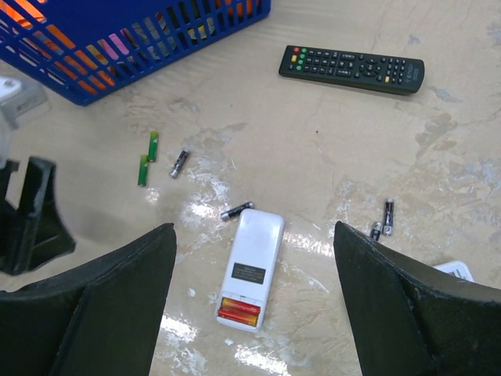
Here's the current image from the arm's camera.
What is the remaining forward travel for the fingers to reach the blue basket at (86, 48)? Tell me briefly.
29.4 centimeters along the approach axis.

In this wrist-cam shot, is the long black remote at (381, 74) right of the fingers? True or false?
True

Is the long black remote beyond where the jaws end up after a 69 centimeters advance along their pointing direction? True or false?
False

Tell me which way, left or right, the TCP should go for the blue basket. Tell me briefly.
My answer: left.

